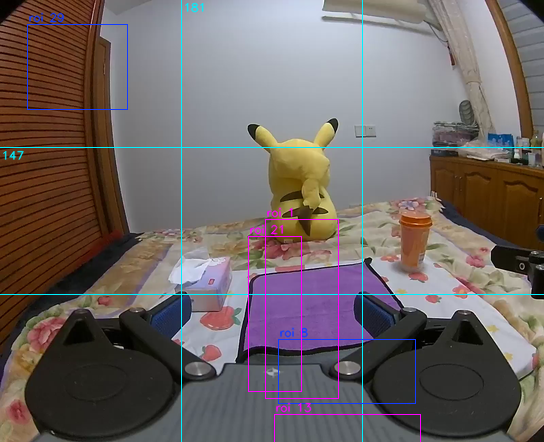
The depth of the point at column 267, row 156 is 1.77 meters.
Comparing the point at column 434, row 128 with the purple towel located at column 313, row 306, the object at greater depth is the point at column 434, row 128.
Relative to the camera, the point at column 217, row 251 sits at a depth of 0.88 meters.
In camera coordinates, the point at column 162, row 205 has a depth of 1.85 meters.
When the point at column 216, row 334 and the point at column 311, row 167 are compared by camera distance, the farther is the point at column 311, row 167.
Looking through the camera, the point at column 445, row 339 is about 0.07 meters away.
